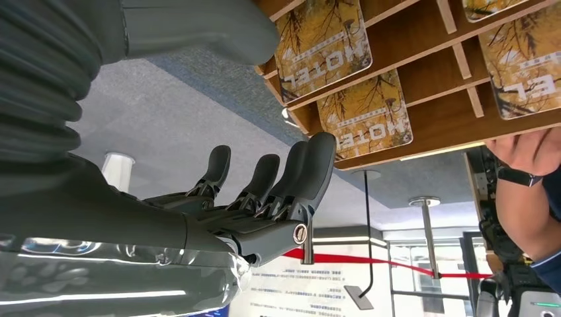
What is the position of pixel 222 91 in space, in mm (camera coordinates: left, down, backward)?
(343, -427, -1714)

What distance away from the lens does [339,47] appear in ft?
0.44

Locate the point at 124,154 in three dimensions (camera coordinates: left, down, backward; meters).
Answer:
(1.441, -0.069, -2.624)

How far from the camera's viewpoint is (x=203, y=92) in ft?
5.68

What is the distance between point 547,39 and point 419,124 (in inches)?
2.53

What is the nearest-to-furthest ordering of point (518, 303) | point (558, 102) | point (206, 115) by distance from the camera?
point (558, 102) → point (518, 303) → point (206, 115)

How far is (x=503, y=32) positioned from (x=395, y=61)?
0.05 m

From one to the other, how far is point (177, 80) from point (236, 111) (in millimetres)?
432

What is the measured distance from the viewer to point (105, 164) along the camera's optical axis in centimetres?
256.9

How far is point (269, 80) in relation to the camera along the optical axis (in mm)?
166

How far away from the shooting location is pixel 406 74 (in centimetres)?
15.5

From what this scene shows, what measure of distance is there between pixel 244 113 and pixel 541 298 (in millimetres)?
1898

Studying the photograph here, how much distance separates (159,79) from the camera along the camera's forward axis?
163.0 centimetres

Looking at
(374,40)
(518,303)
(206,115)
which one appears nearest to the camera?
(374,40)

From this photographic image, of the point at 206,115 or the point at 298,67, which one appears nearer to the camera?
the point at 298,67

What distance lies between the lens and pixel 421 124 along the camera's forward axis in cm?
16.7

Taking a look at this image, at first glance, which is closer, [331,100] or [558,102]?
[558,102]

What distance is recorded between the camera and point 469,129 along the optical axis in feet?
0.49

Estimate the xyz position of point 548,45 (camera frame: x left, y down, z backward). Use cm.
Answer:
(-11.0, -4.8, -11.6)

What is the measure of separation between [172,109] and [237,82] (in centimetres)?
55.3

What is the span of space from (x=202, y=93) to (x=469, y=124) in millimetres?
1727

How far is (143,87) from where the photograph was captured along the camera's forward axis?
1.71 metres

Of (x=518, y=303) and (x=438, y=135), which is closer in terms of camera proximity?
(x=438, y=135)
